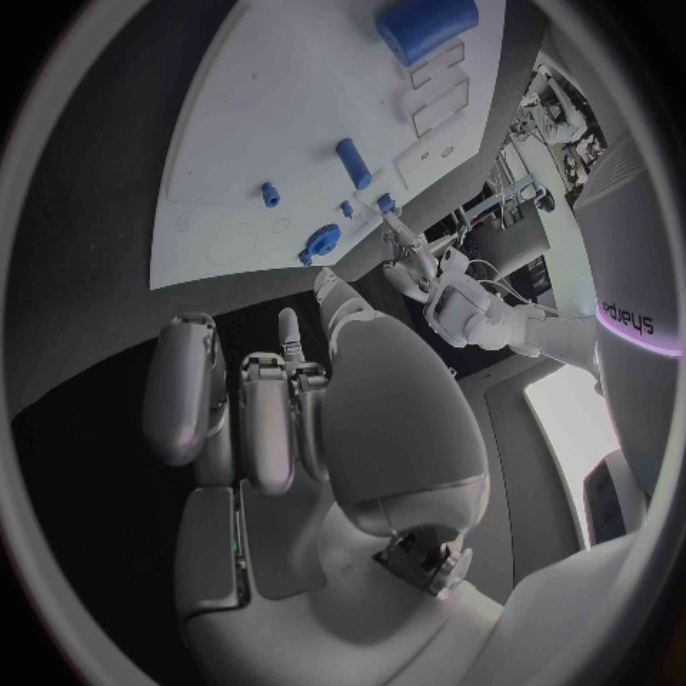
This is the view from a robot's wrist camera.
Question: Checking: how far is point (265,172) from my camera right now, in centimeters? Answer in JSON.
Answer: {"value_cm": 12.1}

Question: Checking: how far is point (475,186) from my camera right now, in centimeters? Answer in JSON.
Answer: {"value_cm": 43.7}

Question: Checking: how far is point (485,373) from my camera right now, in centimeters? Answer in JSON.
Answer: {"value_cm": 203.4}

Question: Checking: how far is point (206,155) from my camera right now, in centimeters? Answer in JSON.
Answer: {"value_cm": 7.9}

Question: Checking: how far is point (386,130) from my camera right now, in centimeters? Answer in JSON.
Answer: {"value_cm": 15.1}

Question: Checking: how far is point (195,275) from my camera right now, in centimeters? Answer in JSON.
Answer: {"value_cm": 18.7}

